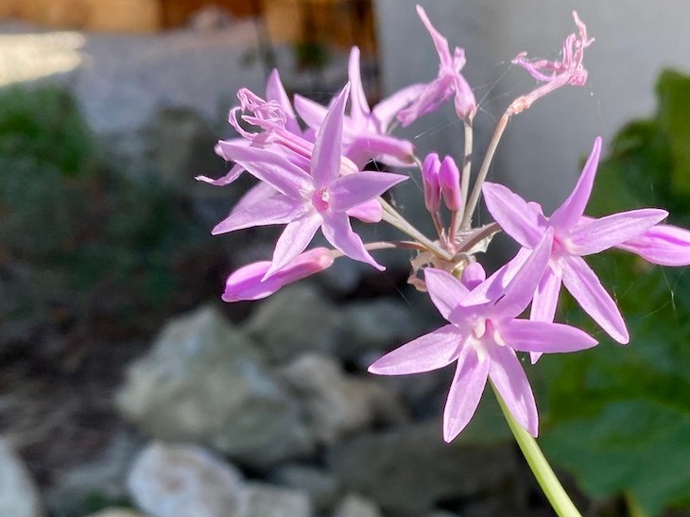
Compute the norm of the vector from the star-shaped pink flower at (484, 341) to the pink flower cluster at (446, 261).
1.5 cm
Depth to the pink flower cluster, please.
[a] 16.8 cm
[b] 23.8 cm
b
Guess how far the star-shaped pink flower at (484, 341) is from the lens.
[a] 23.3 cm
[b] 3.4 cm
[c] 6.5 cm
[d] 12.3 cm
a
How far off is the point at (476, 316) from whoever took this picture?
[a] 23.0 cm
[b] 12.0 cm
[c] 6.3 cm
a
